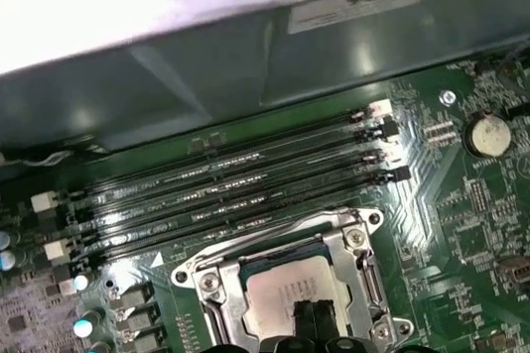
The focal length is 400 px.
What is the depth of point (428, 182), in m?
0.194
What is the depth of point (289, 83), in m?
0.148
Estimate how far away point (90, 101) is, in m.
0.106
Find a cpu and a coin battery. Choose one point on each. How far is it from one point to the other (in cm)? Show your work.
Cpu: pixel (283, 292), depth ~ 17.9 cm
Coin battery: pixel (486, 133), depth ~ 19.1 cm
Difference in the image plane ~ 12.3 cm
Depth difference = 19.1 - 17.9 = 1.2 cm
Straight-line distance = sqrt(difference in the image plane**2 + depth difference**2) = sqrt(12.3**2 + 1.2**2) = 12.4 cm
